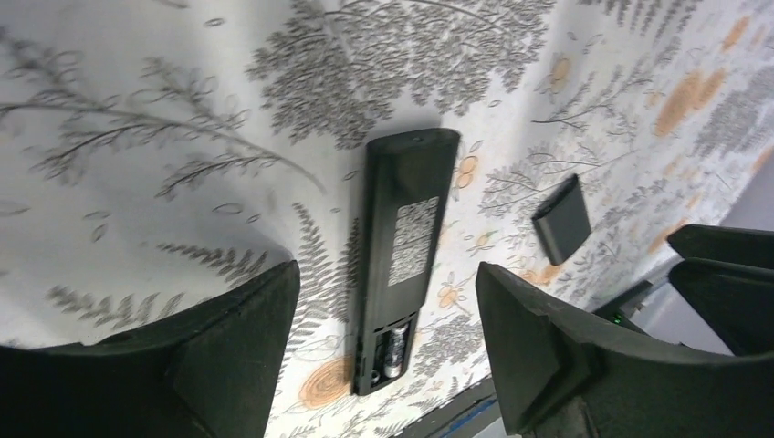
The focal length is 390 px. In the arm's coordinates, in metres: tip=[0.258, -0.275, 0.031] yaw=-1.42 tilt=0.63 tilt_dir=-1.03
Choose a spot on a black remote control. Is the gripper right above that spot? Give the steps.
Black remote control: at (406, 255)
Where the gripper would land: (372, 261)
Offset right in the picture ≈ 0.016 m
Offset up in the picture ≈ -0.004 m
Picture right, in the arm's axes = (cos(yaw), sin(yaw)) = (cos(-1.42), sin(-1.42)) = (0.150, -0.989)
Picture up, in the arm's axes = (-sin(yaw), cos(yaw)) = (0.989, 0.150)
Move = offset right · picture right + offset up · picture up = 0.016 · (0.150, -0.989) + (-0.004) · (0.989, 0.150) = (-0.002, -0.016) m
Target = tip + move = (0.258, -0.275) + (-0.002, -0.016) = (0.256, -0.291) m
Length of the move = √((-0.002)² + (-0.016)²) = 0.016 m
Lined up (within 0.02 m)? 0.016 < 0.02, so yes
